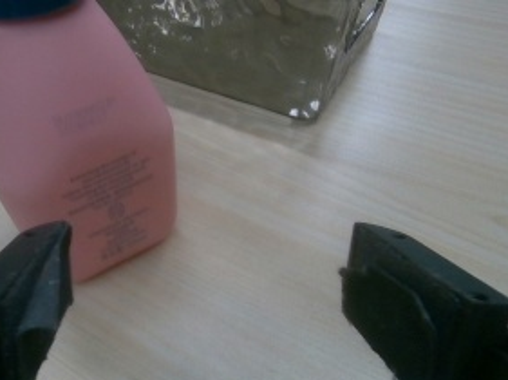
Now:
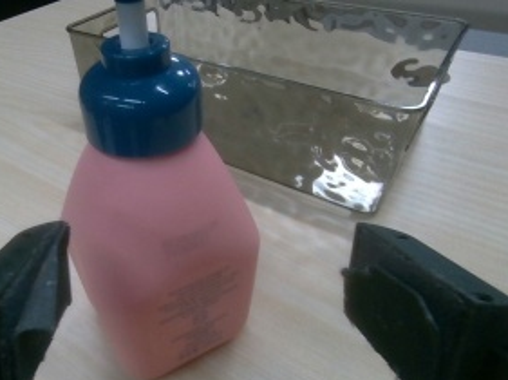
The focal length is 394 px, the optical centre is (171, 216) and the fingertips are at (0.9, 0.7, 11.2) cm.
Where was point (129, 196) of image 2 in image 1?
[13, 66]
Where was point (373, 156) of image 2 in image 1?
[311, 56]
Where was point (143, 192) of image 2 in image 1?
[28, 61]
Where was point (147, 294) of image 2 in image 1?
[45, 177]
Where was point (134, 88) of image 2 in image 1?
out of view
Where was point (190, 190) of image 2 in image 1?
[80, 62]
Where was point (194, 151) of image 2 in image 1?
[81, 13]
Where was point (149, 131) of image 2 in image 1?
out of view
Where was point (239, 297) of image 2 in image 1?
[158, 191]
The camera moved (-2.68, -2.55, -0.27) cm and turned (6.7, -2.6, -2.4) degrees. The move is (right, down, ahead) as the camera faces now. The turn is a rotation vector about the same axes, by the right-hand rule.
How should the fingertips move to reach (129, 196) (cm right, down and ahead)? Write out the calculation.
In image 1: (13, 66)
Lens distortion: small
Without the rotation = (13, 66) rotated by (-6.7, 2.6, 2.4) degrees = (44, 113)
Parallax in x = 44 − 129 = -85 px
Pixels from centre = 44 − 171 = -127 px
Depth = (focal length × move right − pixels from centre × move ahead) ÷ parallax = (394 × (-2.68) − (-127) × (-0.27)) ÷ (-85) = (-1055.92 − 34.29) ÷ (-85) = -1090.21 ÷ (-85) = 12.8 cm
Right of the camera = (x − centre x) × depth ÷ focal length = (129 − 171) × 12.8 ÷ 394 = -1.4 cm
Down from the camera = (y − centre y) × depth ÷ focal length = (196 − 216) × 12.8 ÷ 394 = -0.6 cm
Offset = (right, down, depth) − fingertips = (-1.4, -0.6, 12.8) − (0.9, 0.7, 11.2) = (-2.3, -1.3, 1.6) cm
Would closing now pinch that exact spot? no
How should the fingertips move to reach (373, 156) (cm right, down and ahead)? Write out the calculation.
In image 1: (311, 56)
Lens distortion: small
Without the rotation = (311, 56) rotated by (-6.7, 2.6, 2.4) degrees = (331, 111)
Parallax in y = 111 − 156 = -45 px
Pixels from centre = 111 − 216 = -105 px
Depth = (focal length × move down − pixels from centre × move ahead) ÷ parallax = (394 × (-2.55) − (-105) × (-0.27)) ÷ (-45) = (-1004.7 − 28.35) ÷ (-45) = -1033.05 ÷ (-45) = 23.0 cm
Right of the camera = (x − centre x) × depth ÷ focal length = (373 − 171) × 23.0 ÷ 394 = 11.8 cm
Down from the camera = (y − centre y) × depth ÷ focal length = (156 − 216) × 23.0 ÷ 394 = -3.5 cm
Offset = (right, down, depth) − fingertips = (11.8, -3.5, 23.0) − (0.9, 0.7, 11.2) = (10.9, -4.2, 11.8) cm
Would closing now pinch that exact spot? no
